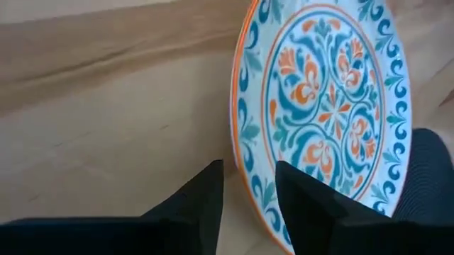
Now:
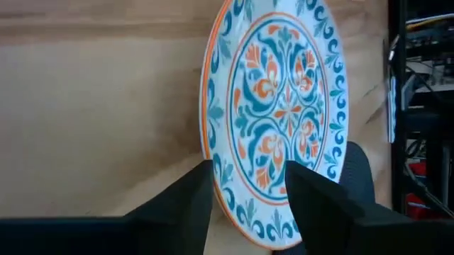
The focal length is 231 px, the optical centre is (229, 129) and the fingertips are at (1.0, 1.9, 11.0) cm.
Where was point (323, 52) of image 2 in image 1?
[373, 37]
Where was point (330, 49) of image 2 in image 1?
[380, 31]
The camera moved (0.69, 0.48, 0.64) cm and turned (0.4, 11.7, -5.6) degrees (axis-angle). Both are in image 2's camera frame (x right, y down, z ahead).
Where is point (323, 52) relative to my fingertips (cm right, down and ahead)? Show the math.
Same point in image 1: (373, 37)
Lens distortion: small
Without the rotation = (373, 37) rotated by (-0.4, -11.7, 5.6) degrees = (321, 59)
Disparity in y = 59 - 52 = 7 px, too small to triangulate
Depth by eye ~ 21.2 cm
Right of the camera ~ 8.8 cm
Down from the camera ~ -7.2 cm
Offset = (right, down, depth) - fingertips = (8.8, -7.2, 21.2) - (1.0, 1.9, 11.0) = (7.8, -9.1, 10.2) cm
Between the fingers? no
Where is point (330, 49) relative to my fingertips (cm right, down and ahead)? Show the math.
Same point in image 1: (380, 31)
Lens distortion: small
Without the rotation = (380, 31) rotated by (-0.4, -11.7, 5.6) degrees = (327, 54)
Disparity in y = 54 - 49 = 5 px, too small to triangulate
Depth by eye ~ 21.5 cm
Right of the camera ~ 9.5 cm
Down from the camera ~ -7.6 cm
Offset = (right, down, depth) - fingertips = (9.5, -7.6, 21.5) - (1.0, 1.9, 11.0) = (8.5, -9.5, 10.5) cm
Between the fingers? no
